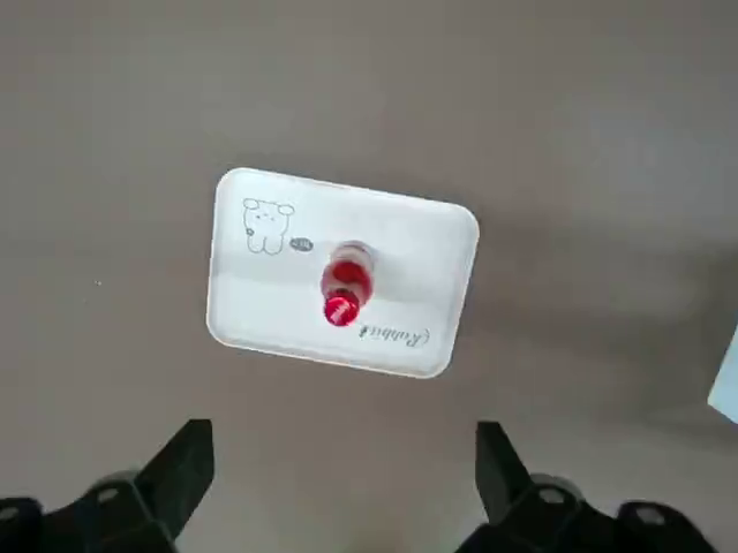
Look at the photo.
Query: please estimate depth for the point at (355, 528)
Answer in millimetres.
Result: 642 mm
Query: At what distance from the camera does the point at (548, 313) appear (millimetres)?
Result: 552 mm
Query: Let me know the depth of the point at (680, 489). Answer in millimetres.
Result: 614 mm
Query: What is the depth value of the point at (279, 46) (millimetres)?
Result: 480 mm
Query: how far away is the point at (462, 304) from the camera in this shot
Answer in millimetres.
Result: 550 mm
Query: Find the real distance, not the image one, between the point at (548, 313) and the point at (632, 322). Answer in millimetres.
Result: 106 mm
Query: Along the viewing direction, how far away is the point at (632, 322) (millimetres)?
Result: 553 mm
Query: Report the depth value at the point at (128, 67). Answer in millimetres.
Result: 489 mm
